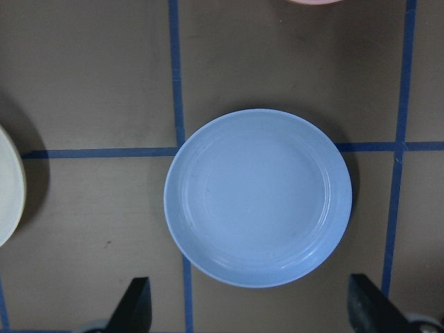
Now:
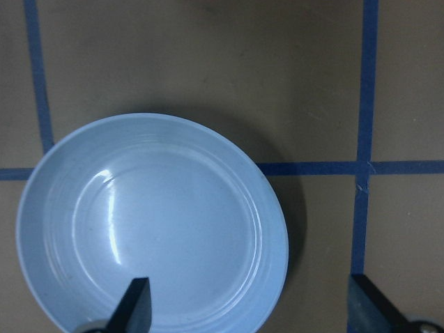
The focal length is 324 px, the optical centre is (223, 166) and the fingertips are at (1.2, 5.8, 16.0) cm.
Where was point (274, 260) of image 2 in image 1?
[339, 211]
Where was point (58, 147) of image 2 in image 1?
[194, 132]
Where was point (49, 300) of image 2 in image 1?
[181, 240]
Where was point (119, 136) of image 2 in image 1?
[234, 125]
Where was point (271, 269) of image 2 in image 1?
[336, 218]
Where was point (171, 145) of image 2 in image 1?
[269, 130]
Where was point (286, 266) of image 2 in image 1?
[348, 215]
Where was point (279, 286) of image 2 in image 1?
[341, 230]
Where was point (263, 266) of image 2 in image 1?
[330, 215]
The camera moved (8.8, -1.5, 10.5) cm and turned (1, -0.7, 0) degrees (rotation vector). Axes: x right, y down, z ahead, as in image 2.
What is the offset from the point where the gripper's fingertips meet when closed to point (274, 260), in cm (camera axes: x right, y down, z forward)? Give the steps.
In image 1: (339, 211)
Lens distortion: small
With the camera's turn undone = (339, 211) rotated by (-1, 0.7, 0) degrees = (344, 217)
Shift in x = 344 − 274 = 70 px
Pixels from centre = 344 − 223 = 121 px
Depth = (focal length × move right − pixels from centre × move ahead) ÷ shift = (324 × 8.8 − 121 × 10.5) ÷ 70 = (2851.2 − 1270.5) ÷ 70 = 1580.7 ÷ 70 = 22.6 cm
Right of the camera = (x − centre x) × depth ÷ focal length = (274 − 223) × 22.6 ÷ 324 = 3.6 cm
Down from the camera = (y − centre y) × depth ÷ focal length = (260 − 166) × 22.6 ÷ 324 = 6.6 cm
Offset = (right, down, depth) − fingertips = (3.6, 6.6, 22.6) − (1.2, 5.8, 16.0) = (2.4, 0.8, 6.6) cm
Between the fingers? no
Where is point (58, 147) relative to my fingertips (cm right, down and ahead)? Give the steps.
In image 1: (194, 132)
Lens distortion: small
With the camera's turn undone = (194, 132) rotated by (-1, 0.7, 0) degrees = (198, 138)
Shift in x = 198 − 58 = 140 px
Pixels from centre = 198 − 223 = -25 px
Depth = (focal length × move right − pixels from centre × move ahead) ÷ shift = (324 × 8.8 − (-25) × 10.5) ÷ 140 = (2851.2 − (-262.5)) ÷ 140 = 3113.7 ÷ 140 = 22.2 cm
Right of the camera = (x − centre x) × depth ÷ focal length = (58 − 223) × 22.2 ÷ 324 = -11.3 cm
Down from the camera = (y − centre y) × depth ÷ focal length = (147 − 166) × 22.2 ÷ 324 = -1.3 cm
Offset = (right, down, depth) − fingertips = (-11.3, -1.3, 22.2) − (1.2, 5.8, 16.0) = (-12.5, -7.1, 6.2) cm
Between the fingers? no
